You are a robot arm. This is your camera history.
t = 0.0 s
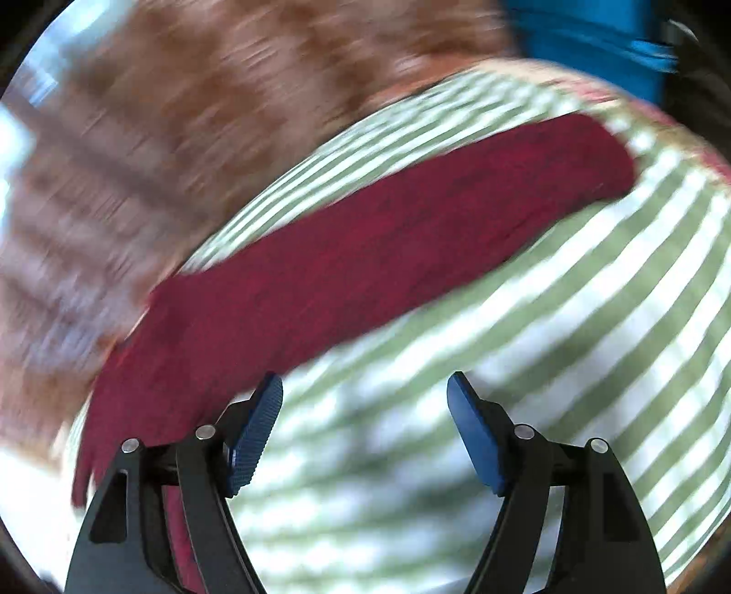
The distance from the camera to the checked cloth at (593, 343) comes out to 97 mm.
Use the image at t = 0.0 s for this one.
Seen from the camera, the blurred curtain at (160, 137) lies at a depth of 239 mm.
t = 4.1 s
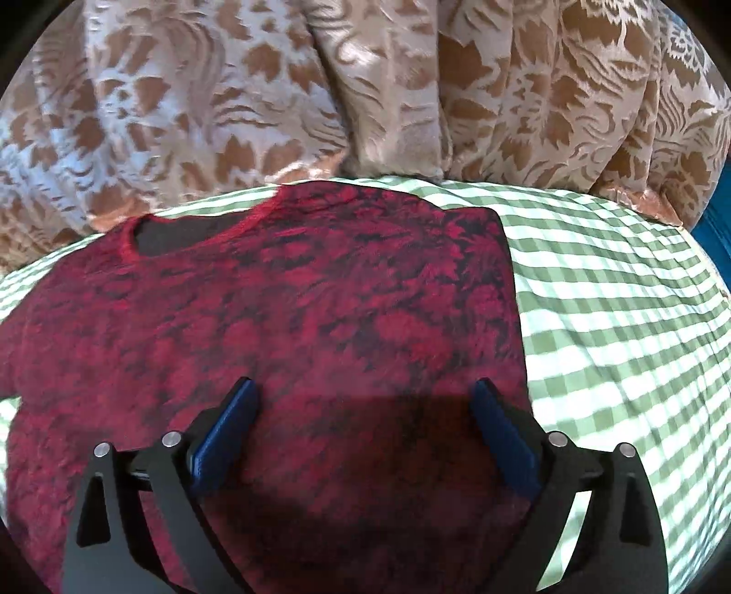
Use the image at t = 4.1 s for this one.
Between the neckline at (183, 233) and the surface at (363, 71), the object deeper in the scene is the neckline at (183, 233).
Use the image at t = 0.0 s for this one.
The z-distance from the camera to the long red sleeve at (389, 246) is 181 mm.
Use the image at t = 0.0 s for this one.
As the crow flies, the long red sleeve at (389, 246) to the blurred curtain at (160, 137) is 334 mm.
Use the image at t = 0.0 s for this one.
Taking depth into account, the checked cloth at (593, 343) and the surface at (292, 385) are 168 mm apart.
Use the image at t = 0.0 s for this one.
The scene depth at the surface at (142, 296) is 440 mm.
